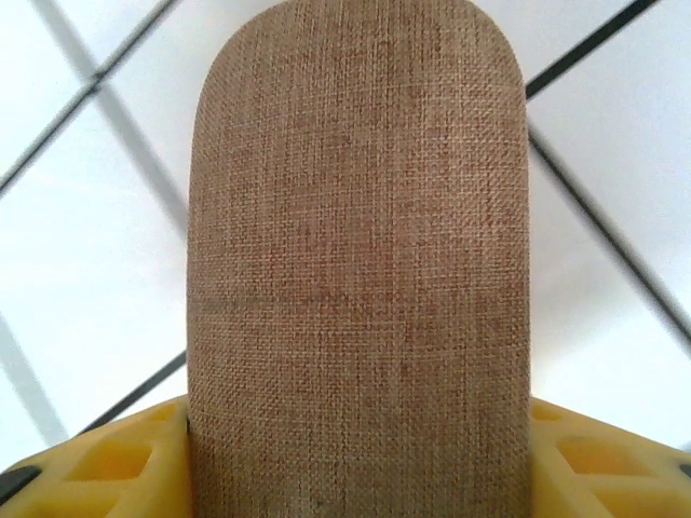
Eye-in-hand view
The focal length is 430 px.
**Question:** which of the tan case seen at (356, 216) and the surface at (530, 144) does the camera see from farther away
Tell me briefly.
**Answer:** the surface at (530, 144)

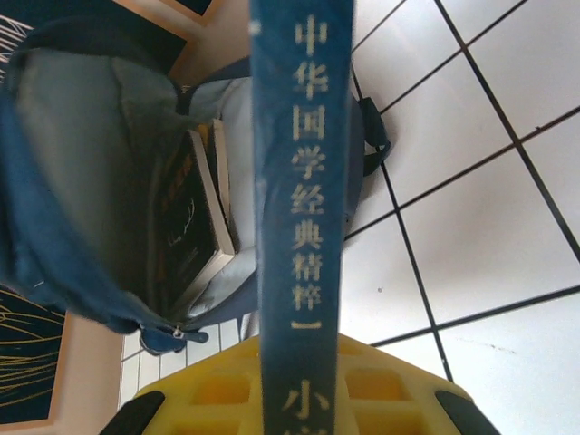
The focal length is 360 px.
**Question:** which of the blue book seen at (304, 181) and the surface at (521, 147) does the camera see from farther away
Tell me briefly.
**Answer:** the surface at (521, 147)

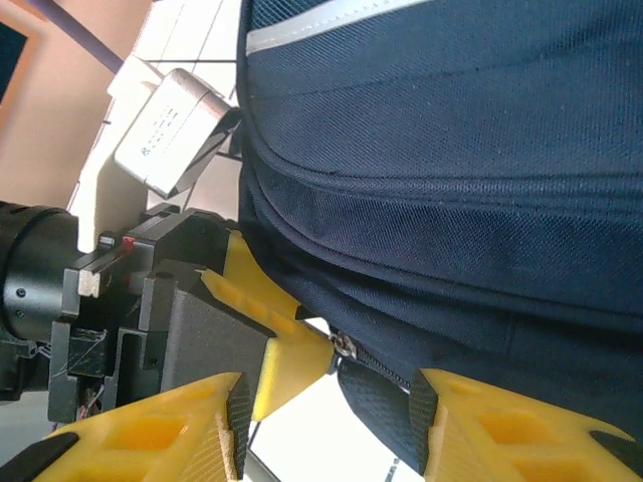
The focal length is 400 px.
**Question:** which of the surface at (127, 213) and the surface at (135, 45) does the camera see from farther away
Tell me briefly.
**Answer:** the surface at (135, 45)

